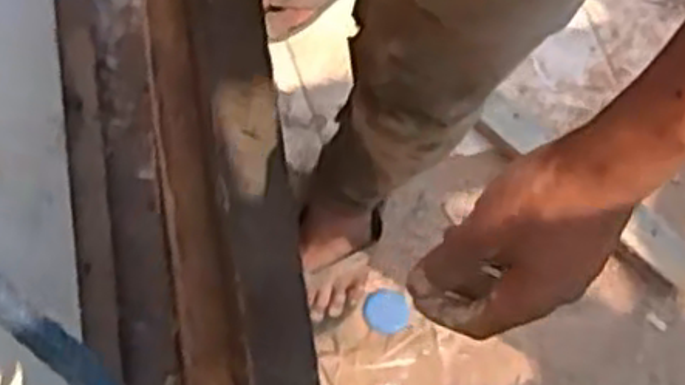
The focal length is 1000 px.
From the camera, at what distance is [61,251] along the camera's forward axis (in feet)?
3.49

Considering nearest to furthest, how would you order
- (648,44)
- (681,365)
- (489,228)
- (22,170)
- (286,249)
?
(489,228)
(286,249)
(22,170)
(681,365)
(648,44)

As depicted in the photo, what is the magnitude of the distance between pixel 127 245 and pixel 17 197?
7.76 inches

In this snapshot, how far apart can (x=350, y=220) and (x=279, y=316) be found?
1.917ft

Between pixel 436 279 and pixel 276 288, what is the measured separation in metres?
0.15

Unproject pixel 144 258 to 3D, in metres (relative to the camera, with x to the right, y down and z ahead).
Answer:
(-0.242, 0.081, 1.221)

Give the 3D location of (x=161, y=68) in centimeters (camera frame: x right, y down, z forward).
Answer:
(-13.8, -9.4, 75.9)

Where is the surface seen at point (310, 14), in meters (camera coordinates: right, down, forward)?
(-0.042, -0.230, 1.287)

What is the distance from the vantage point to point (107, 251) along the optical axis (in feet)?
3.80

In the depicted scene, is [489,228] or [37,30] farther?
[37,30]

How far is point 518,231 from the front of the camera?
0.49m

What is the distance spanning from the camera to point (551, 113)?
1.33m

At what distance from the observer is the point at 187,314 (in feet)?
2.29

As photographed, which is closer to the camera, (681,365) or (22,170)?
(22,170)

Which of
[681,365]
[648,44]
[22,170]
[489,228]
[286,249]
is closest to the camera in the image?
[489,228]

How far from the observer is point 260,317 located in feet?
2.11

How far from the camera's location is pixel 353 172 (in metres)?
1.10

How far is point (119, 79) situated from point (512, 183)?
91.7 cm

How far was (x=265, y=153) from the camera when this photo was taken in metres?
0.68

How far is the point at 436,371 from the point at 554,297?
2.304 ft

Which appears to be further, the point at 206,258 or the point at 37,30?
the point at 37,30

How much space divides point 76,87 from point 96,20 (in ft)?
0.49

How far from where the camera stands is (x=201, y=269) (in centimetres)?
70.5
